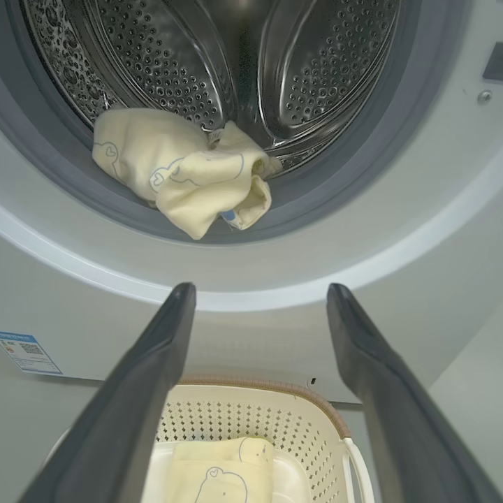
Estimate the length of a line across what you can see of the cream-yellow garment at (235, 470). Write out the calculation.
Physical size ≈ 12.3 cm
Edges: (169, 470), (272, 470)
Apparent size = 272 - 169 = 103 px
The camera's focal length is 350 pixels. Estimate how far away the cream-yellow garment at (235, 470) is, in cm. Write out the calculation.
Distance = focal length · physical size / apparent size = 350 · 12.3 / 103 = 41.8 cm
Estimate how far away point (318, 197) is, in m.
0.274
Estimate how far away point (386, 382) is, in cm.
7.2
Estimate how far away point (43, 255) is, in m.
0.326
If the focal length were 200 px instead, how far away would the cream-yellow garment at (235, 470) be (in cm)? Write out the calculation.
Distance = focal length · physical size / apparent size = 200 · 12.3 / 103 = 23.9 cm
